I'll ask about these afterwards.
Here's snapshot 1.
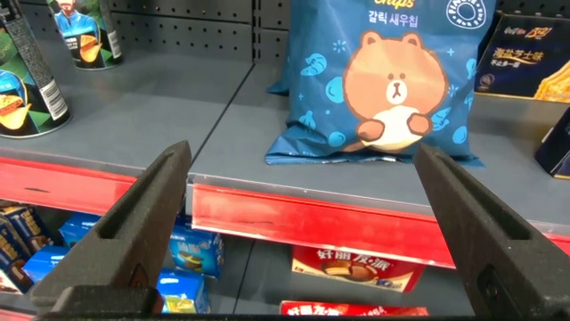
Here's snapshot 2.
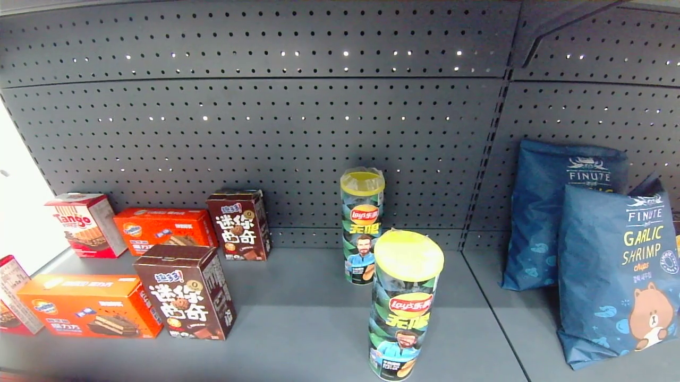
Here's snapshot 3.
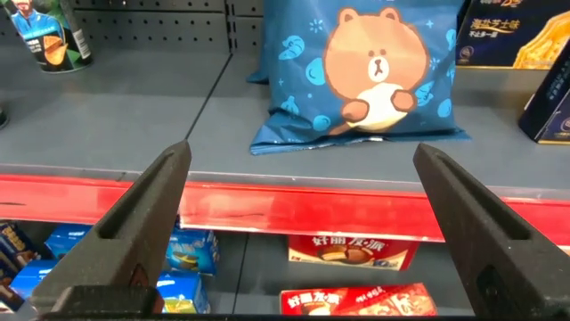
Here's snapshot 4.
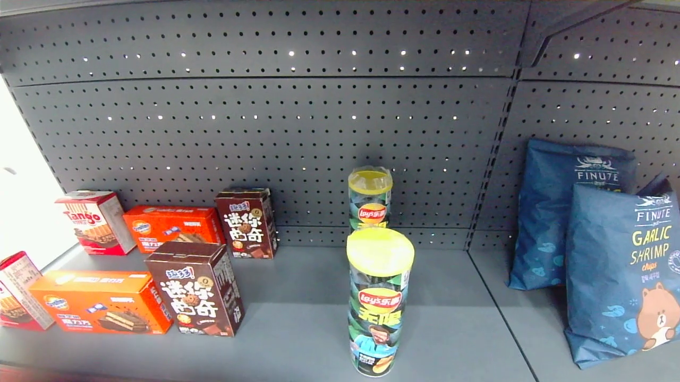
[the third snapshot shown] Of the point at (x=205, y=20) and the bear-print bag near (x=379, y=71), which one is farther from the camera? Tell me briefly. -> Probably the point at (x=205, y=20).
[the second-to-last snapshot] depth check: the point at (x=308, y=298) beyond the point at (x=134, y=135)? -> yep
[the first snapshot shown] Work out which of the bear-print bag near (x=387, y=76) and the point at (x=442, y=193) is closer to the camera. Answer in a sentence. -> The point at (x=442, y=193) is nearer.
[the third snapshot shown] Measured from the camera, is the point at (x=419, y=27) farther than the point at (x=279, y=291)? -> nope
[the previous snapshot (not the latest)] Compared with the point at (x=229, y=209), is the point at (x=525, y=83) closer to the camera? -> nope
